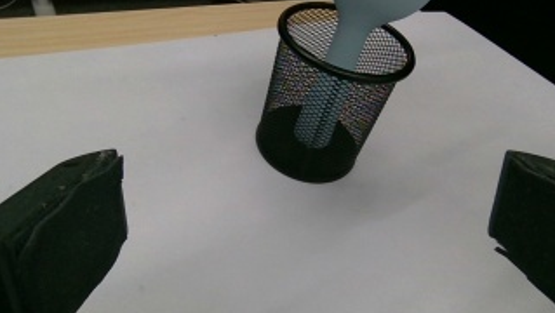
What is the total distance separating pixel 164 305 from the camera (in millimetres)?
198

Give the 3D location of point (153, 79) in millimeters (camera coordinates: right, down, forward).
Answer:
(-106, -66, 325)

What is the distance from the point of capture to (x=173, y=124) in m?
0.29

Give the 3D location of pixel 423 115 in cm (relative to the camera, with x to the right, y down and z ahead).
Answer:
(14.6, -4.1, 37.4)

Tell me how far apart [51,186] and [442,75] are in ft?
1.48

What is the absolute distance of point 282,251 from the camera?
236mm

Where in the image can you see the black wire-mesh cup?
(333, 103)

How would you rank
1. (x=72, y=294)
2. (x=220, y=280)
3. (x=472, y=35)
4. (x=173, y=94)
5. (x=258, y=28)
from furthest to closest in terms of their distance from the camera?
(x=472, y=35)
(x=258, y=28)
(x=173, y=94)
(x=220, y=280)
(x=72, y=294)

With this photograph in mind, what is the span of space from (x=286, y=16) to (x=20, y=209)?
211mm

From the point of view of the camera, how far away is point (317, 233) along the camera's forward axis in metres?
0.25

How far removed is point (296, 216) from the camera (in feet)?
0.84

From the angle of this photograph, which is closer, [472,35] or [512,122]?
[512,122]

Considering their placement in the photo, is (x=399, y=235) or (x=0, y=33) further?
(x=0, y=33)

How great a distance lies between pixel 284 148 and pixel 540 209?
0.658 ft

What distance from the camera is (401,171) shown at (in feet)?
1.02

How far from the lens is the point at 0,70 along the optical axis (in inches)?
11.49

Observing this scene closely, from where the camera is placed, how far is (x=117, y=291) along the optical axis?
7.77 inches

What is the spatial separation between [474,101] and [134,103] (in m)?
0.35
